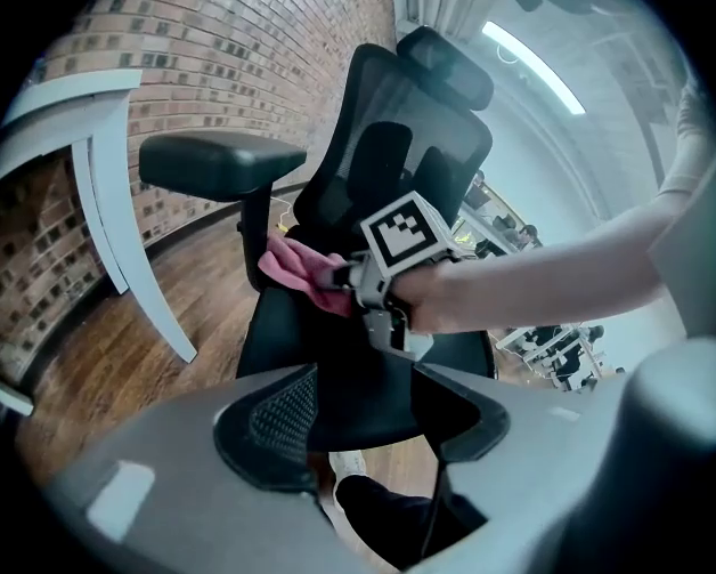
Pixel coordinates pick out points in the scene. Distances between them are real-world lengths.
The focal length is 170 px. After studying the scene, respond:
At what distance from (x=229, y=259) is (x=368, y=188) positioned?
0.829 meters

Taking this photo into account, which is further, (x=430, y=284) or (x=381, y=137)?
(x=381, y=137)

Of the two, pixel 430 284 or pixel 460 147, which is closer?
pixel 430 284

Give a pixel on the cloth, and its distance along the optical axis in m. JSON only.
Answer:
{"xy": [295, 267], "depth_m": 0.251}

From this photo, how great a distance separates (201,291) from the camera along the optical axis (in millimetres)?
630

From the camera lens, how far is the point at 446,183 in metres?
0.439

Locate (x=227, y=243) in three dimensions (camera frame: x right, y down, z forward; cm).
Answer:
(-77.1, -25.3, 86.5)

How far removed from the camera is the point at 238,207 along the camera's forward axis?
1.054 metres

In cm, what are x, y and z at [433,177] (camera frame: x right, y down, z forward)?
(22.0, -31.9, 42.7)

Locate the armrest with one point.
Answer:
(218, 163)

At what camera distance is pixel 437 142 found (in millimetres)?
376

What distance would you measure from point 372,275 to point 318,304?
105 mm

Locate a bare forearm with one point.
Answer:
(544, 271)

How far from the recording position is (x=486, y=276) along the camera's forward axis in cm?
12.6

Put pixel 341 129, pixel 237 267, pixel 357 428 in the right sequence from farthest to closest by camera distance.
1. pixel 237 267
2. pixel 341 129
3. pixel 357 428

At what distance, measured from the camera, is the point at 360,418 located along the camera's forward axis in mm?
177

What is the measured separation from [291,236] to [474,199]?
1.704 metres

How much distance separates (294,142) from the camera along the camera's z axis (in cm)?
117.1

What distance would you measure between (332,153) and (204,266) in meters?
0.831

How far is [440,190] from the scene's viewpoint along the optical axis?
17.62 inches
